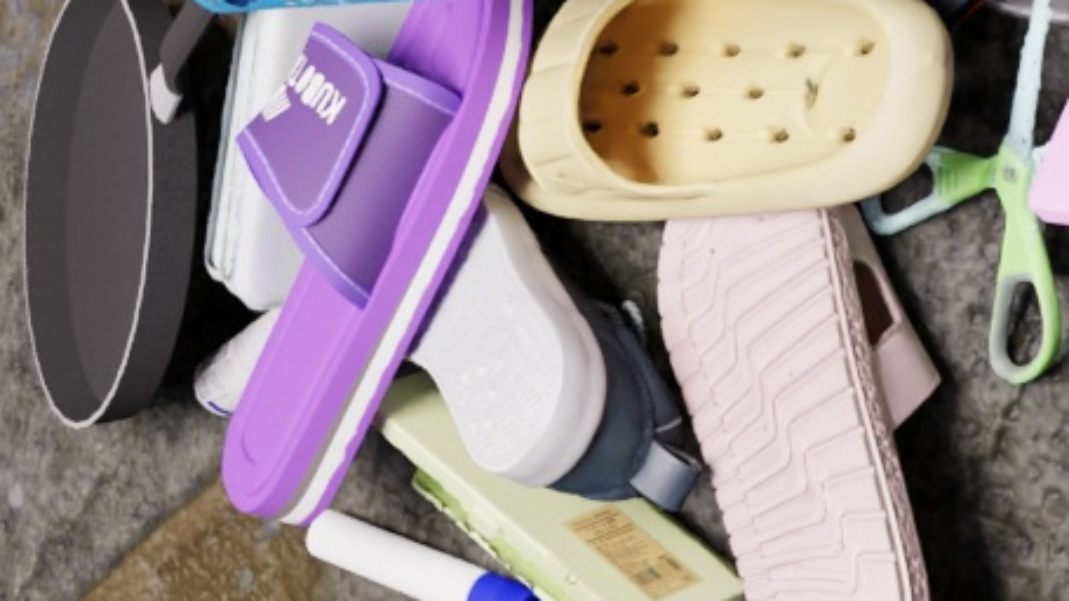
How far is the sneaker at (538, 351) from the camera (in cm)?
92.9
